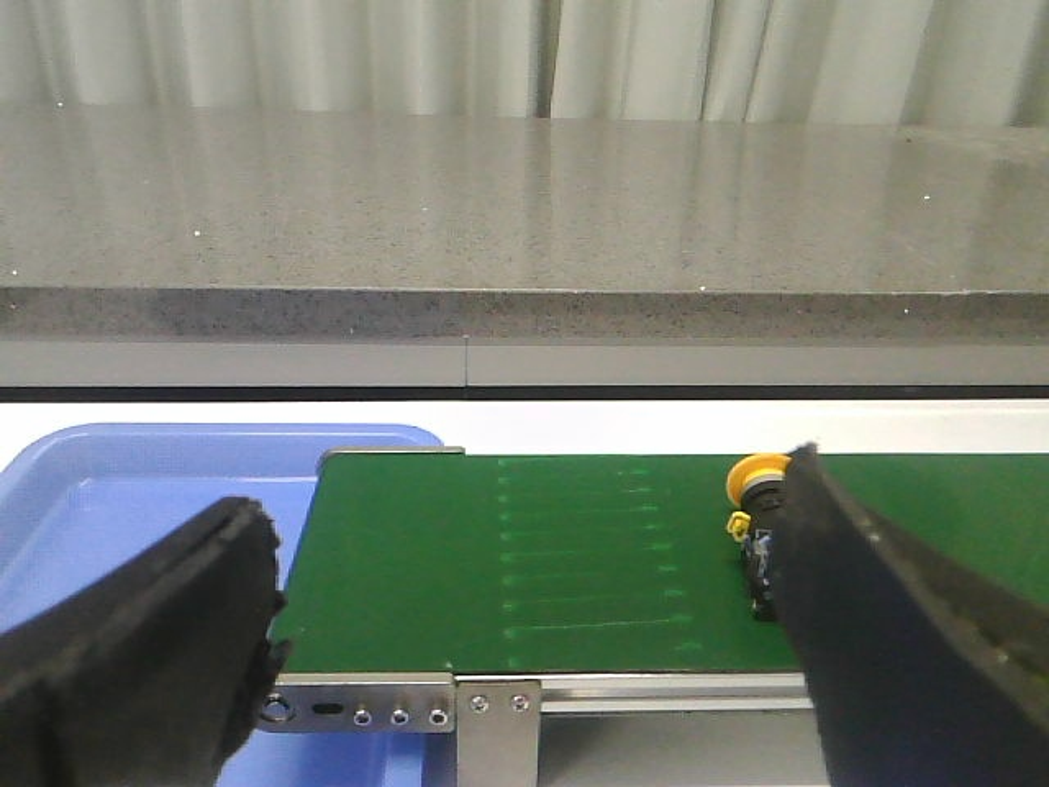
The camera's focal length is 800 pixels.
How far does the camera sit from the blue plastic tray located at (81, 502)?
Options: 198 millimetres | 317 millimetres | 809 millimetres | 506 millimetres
506 millimetres
